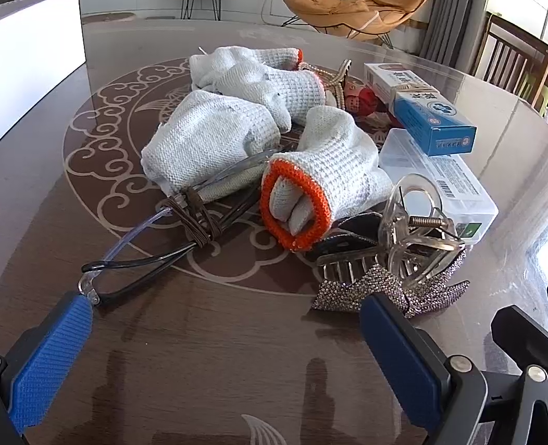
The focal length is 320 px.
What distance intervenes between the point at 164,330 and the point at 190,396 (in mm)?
35

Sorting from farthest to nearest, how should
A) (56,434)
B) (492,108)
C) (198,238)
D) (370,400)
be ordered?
1. (492,108)
2. (198,238)
3. (370,400)
4. (56,434)

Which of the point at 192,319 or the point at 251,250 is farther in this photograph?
the point at 251,250

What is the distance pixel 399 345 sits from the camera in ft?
0.287

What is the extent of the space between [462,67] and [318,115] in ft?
9.393

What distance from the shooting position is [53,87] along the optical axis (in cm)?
27.8

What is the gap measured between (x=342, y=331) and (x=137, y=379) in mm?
100

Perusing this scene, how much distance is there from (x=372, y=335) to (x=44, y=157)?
0.253 metres

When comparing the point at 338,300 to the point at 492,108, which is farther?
the point at 492,108

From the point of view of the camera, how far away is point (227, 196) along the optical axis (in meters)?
0.204

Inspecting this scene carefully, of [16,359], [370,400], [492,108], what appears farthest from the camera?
[492,108]

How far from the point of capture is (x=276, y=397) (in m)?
0.127

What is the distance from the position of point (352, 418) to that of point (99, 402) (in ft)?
0.367

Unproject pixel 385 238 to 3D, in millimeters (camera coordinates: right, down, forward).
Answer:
(59, 9, 163)

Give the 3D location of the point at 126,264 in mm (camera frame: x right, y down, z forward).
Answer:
(-75, 23, 153)

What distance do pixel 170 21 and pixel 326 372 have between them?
61.1cm

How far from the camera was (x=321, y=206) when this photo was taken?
15.3cm

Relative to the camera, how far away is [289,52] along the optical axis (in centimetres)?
27.1

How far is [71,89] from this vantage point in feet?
0.920

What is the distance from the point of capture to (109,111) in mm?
257

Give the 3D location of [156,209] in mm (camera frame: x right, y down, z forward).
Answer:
(-72, -8, 188)

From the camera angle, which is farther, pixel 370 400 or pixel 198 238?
pixel 198 238

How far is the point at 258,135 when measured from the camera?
203 millimetres
